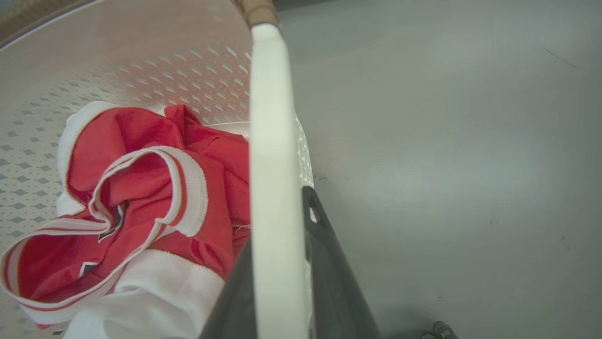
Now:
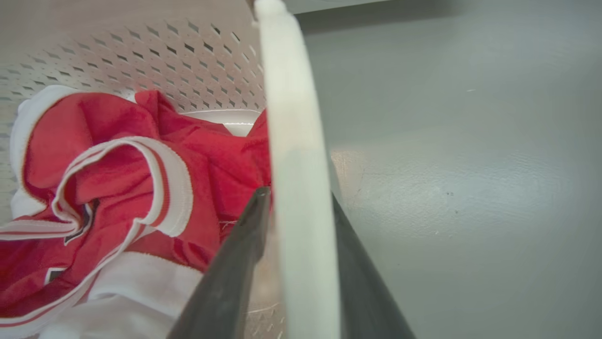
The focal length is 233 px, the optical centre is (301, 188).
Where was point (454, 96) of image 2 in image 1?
[415, 20]
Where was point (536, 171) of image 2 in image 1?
[457, 51]
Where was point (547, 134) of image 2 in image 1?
[462, 33]
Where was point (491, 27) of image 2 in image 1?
out of view
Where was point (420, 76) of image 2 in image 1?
[398, 13]
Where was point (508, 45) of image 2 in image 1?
out of view
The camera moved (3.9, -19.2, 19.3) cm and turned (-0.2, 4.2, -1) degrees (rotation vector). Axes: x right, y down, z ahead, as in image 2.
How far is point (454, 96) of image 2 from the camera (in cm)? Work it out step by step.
Match in image 1: (415, 20)
Lens distortion: small
Corrected for the turn = (415, 20) rotated by (0.2, -4.2, 1) degrees = (398, 26)
Shift in y = 26 - 96 = -70 px
Pixels from centre = 26 - 188 = -162 px
Depth = (focal length · move down - pixels from centre · move ahead) / shift = (233 · (-19.2) - (-162) · 19.3) / (-70) = (-4473.6 - (-3126.6)) / (-70) = -1347 / (-70) = 19.2 cm
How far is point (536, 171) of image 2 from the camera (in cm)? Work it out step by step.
Match in image 1: (457, 51)
Lens distortion: too large to triangulate
Estimated depth ≈ 16.9 cm
